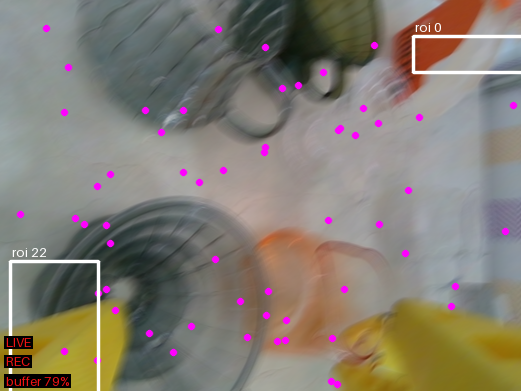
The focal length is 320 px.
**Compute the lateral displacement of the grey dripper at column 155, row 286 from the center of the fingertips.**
0.064 metres left

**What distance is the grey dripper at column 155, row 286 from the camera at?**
0.203 metres

